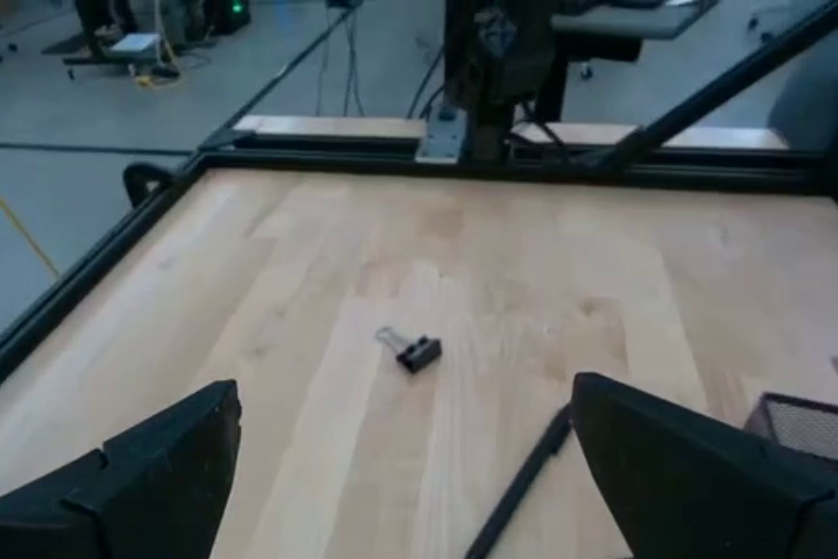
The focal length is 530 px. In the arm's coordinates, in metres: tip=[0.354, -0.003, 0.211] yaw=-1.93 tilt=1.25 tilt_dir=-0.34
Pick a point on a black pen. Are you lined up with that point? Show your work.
Black pen: pixel (550, 443)
Spot straight below the gripper: below the image
Error right in the image ≈ 0.106 m
Error up in the image ≈ 0.137 m
Image right, in the arm's axes = (cos(yaw), sin(yaw)) = (cos(-1.93), sin(-1.93)) = (-0.352, -0.936)
Image up, in the arm's axes = (-sin(yaw), cos(yaw)) = (0.936, -0.352)
Move = error right · image right + error up · image up = 0.106 · (-0.352, -0.936) + 0.137 · (0.936, -0.352) = (0.091, -0.147) m
New position = tip + move = (0.354, -0.003) + (0.091, -0.147) = (0.445, -0.150) m
Length of the move = √(0.091² + (-0.147)²) = 0.173 m
Lined up (within 0.02 m)? 0.173 ≥ 0.02, so no
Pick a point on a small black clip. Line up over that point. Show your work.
Small black clip: pixel (419, 351)
Spot straight below the gripper: below the image
Error right in the image ≈ 0.027 m
Error up in the image ≈ 0.223 m
Image right, in the arm's axes = (cos(yaw), sin(yaw)) = (cos(-1.93), sin(-1.93)) = (-0.352, -0.936)
Image up, in the arm's axes = (-sin(yaw), cos(yaw)) = (0.936, -0.352)
Move = error right · image right + error up · image up = 0.027 · (-0.352, -0.936) + 0.223 · (0.936, -0.352) = (0.199, -0.104) m
New position = tip + move = (0.354, -0.003) + (0.199, -0.104) = (0.553, -0.107) m
Length of the move = √(0.199² + (-0.104)²) = 0.225 m
Lined up before the move (within 0.02 m)? 0.225 ≥ 0.02, so no
